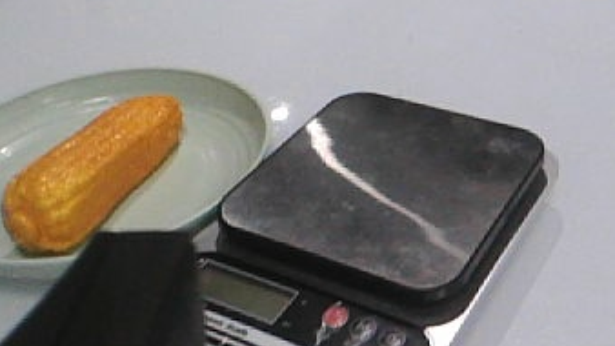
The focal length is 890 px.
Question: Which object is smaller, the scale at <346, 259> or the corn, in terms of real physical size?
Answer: the corn

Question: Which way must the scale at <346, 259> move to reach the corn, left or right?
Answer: left

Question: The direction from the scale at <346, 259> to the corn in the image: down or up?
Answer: up

